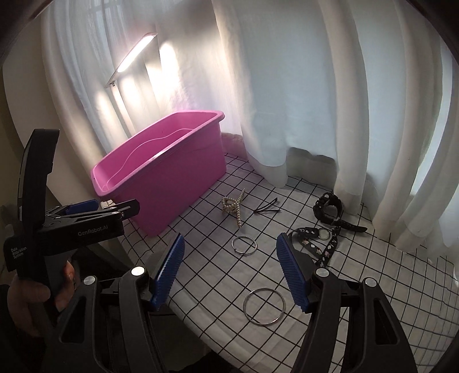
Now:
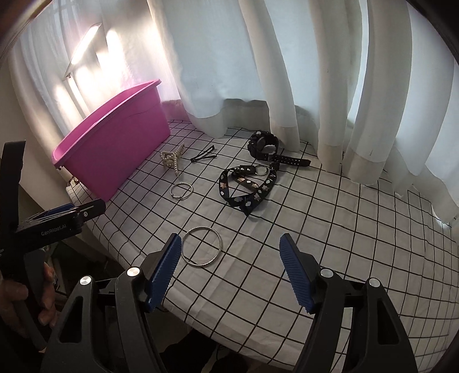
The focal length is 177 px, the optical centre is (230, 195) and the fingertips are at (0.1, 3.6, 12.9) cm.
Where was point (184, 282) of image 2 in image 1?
[245, 337]
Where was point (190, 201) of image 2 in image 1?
[254, 258]
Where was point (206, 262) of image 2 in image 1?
[269, 322]
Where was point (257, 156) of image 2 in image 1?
[322, 219]
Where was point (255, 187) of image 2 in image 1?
[319, 254]
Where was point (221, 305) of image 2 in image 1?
[277, 358]
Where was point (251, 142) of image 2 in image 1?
[318, 205]
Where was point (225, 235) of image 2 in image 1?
[289, 298]
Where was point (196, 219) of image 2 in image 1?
[261, 280]
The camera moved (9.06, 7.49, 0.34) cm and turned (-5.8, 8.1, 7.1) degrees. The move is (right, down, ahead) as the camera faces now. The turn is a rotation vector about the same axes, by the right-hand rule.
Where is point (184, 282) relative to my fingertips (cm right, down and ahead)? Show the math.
Match in image 1: (245, 337)
Lens distortion: too large to triangulate
Depth ≈ 24.4 cm
Right of the camera ≈ -7.2 cm
Down from the camera ≈ 13.4 cm
From the fingertips = (right, down, depth) - fingertips = (-7.2, 13.4, 24.4) - (0.1, 3.6, 12.9) = (-7.3, 9.8, 11.5) cm
Between the fingers? no
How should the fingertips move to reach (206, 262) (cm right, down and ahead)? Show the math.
Match in image 1: (269, 322)
Lens distortion: too large to triangulate
Depth ≈ 25.7 cm
Right of the camera ≈ -3.6 cm
Down from the camera ≈ 10.3 cm
From the fingertips = (right, down, depth) - fingertips = (-3.6, 10.3, 25.7) - (0.1, 3.6, 12.9) = (-3.7, 6.7, 12.8) cm
Between the fingers? no
